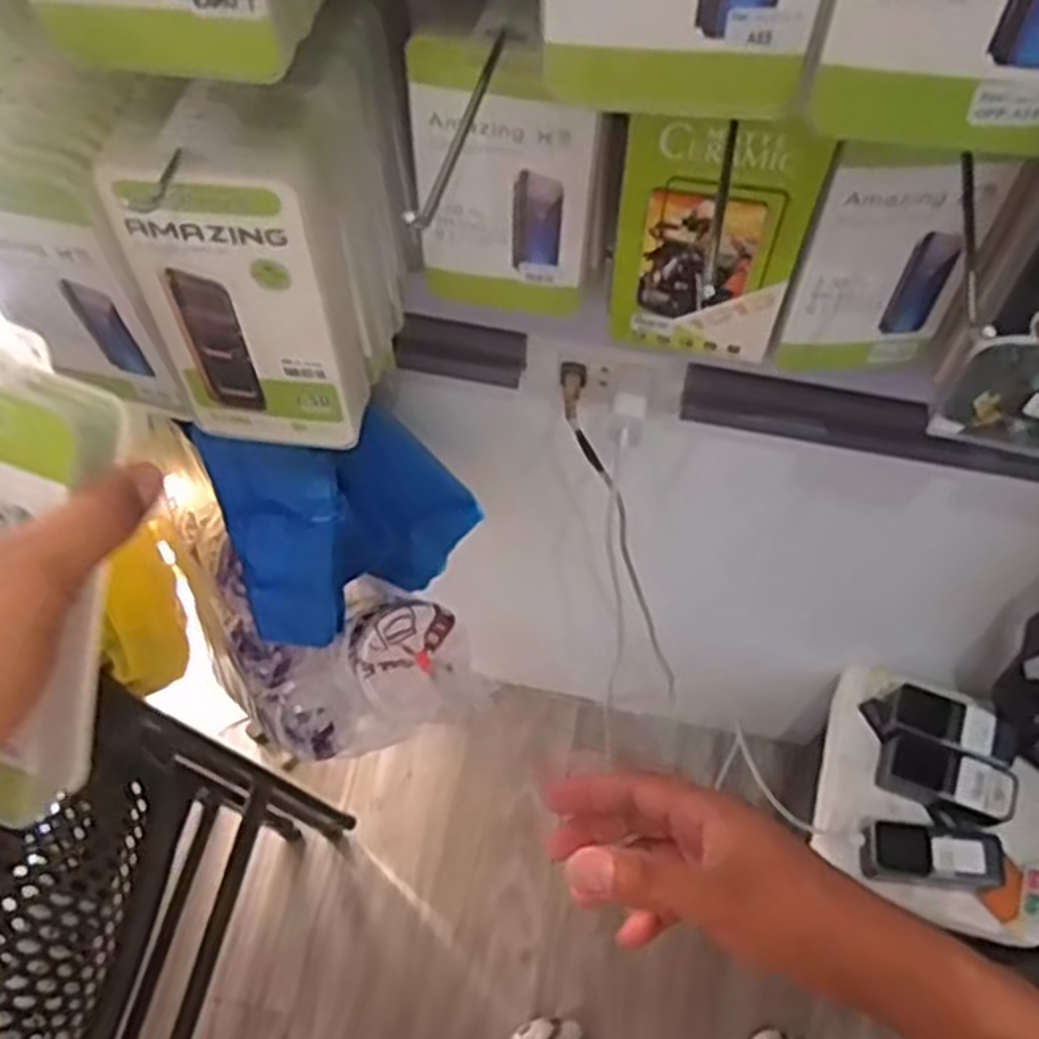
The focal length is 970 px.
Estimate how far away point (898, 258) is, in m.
0.472
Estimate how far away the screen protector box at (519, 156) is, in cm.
48.9
